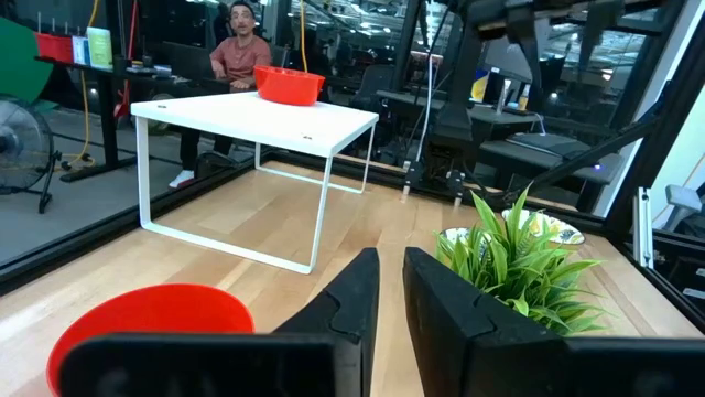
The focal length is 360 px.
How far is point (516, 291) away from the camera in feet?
0.785

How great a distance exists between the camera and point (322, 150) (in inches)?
14.55

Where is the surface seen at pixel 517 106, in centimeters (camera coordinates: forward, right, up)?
(140.0, 63.7, 37.7)

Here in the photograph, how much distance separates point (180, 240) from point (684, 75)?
82.2 cm

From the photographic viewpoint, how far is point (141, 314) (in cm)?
27.1

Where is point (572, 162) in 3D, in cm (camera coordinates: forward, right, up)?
(68.9, 42.2, 7.7)

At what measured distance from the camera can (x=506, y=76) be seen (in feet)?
4.106

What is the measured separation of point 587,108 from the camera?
122.63 inches

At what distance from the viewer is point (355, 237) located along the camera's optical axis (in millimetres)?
529

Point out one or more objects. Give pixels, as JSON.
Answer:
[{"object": "person", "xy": [243, 50]}]

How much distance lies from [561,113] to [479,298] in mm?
3665

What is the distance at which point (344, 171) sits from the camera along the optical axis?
789 millimetres

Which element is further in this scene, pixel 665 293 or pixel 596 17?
pixel 665 293

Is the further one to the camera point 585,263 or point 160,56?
point 160,56

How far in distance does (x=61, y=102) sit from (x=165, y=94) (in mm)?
1965

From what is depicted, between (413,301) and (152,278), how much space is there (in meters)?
0.361

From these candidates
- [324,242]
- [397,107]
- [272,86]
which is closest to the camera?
[324,242]

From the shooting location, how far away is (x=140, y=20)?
2.998 meters
